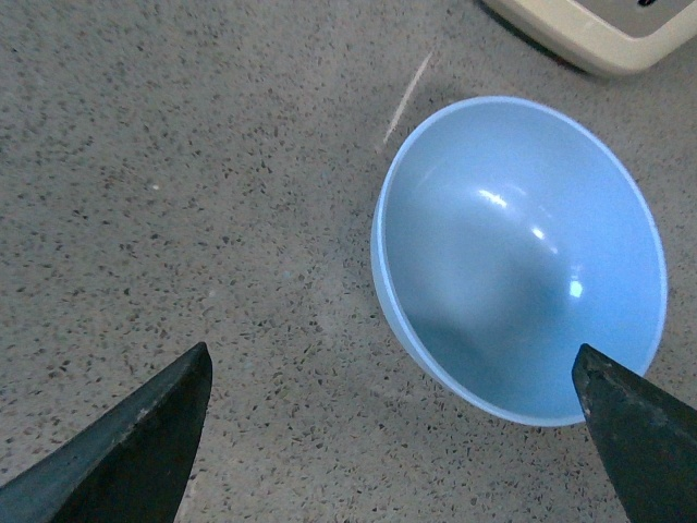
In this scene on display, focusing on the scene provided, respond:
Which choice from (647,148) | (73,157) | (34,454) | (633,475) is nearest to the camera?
(633,475)

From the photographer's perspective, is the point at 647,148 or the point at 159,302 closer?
the point at 159,302

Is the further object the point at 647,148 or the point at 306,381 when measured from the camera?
the point at 647,148

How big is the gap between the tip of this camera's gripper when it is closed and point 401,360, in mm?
110

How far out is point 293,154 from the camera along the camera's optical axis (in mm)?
222

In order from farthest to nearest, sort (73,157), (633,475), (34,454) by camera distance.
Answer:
(73,157) → (34,454) → (633,475)

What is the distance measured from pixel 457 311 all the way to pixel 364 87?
0.444ft

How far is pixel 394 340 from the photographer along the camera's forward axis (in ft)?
0.690

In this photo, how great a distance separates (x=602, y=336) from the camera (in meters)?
0.194

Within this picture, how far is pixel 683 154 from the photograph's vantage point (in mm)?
307

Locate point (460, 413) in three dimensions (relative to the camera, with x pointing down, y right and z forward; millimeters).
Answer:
(70, 54, 209)

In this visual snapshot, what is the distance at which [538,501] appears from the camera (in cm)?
20.7

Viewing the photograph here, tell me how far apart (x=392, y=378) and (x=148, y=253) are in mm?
124

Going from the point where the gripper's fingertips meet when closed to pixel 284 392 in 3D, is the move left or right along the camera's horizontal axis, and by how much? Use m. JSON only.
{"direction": "left", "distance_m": 0.036}

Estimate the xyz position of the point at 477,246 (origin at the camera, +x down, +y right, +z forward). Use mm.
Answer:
(-11, 66, 223)

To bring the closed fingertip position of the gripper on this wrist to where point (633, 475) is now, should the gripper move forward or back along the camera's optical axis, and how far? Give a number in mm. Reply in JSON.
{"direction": "back", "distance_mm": 20}

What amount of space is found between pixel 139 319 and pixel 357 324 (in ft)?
0.313

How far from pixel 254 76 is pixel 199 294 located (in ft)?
0.393

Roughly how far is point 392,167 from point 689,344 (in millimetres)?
233

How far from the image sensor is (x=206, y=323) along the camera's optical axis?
0.617 ft

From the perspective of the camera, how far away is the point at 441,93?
10.19 inches

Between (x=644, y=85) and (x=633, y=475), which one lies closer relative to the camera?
(x=633, y=475)

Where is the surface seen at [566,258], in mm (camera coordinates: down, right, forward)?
(-5, 112, 221)

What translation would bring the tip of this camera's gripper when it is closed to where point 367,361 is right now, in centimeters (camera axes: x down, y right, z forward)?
(2.2, 0.0, 10.2)

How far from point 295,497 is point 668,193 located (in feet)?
0.990

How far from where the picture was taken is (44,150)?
18.9cm

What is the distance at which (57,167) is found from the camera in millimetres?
189
